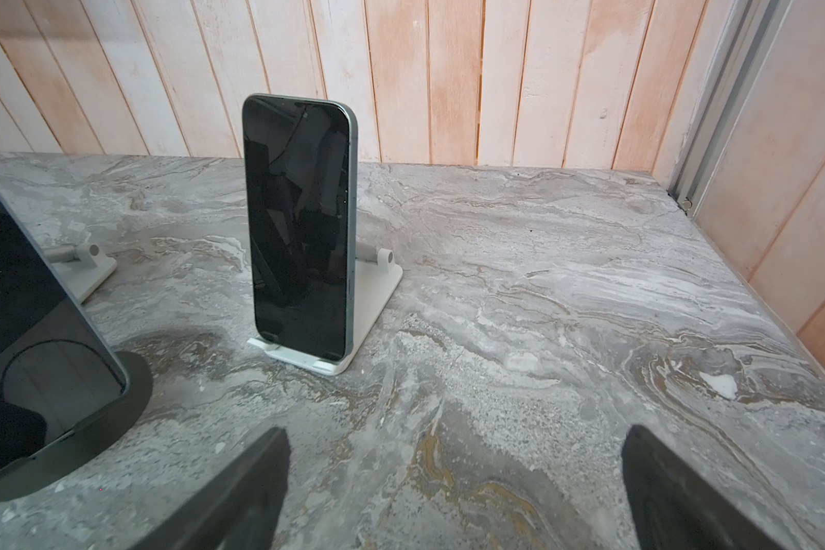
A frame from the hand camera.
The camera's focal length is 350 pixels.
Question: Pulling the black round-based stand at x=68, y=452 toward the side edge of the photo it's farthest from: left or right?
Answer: right

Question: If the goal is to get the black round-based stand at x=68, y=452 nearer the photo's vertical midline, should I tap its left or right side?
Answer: left

